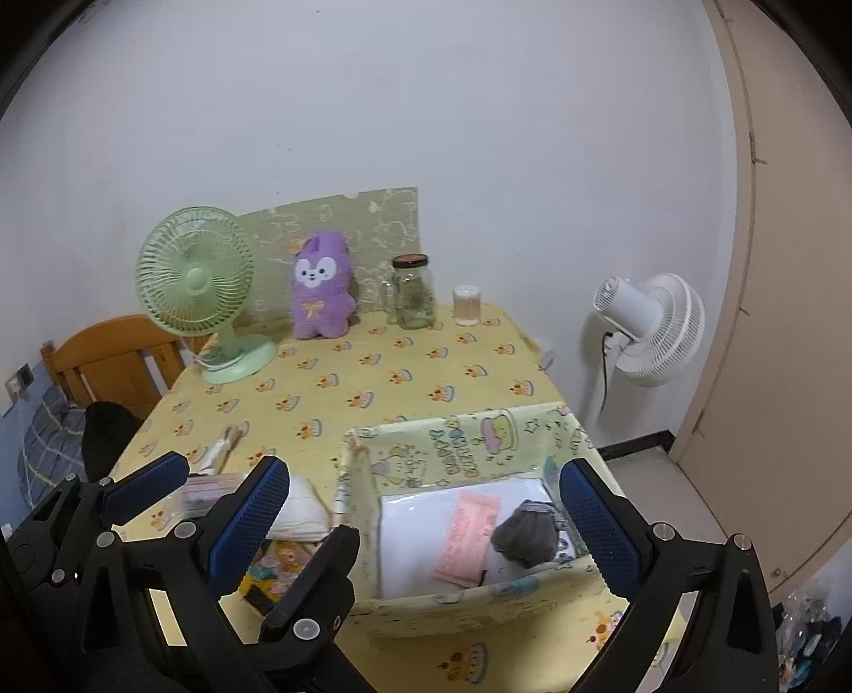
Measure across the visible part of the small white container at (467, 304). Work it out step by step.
Real size ≈ 8.1 cm
Opposite edges: (466, 285), (467, 325)
Apparent size = sqrt((467 - 466)^2 + (325 - 285)^2) = 40 px
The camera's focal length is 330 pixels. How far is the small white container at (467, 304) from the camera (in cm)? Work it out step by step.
Distance = focal length * real size / apparent size = 330 * 8.1 / 40 = 66.8 cm
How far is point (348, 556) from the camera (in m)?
0.097
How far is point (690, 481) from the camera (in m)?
0.985
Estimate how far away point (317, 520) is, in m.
0.263
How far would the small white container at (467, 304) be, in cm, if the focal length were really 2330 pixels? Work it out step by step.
Distance = focal length * real size / apparent size = 2330 * 8.1 / 40 = 471.8 cm
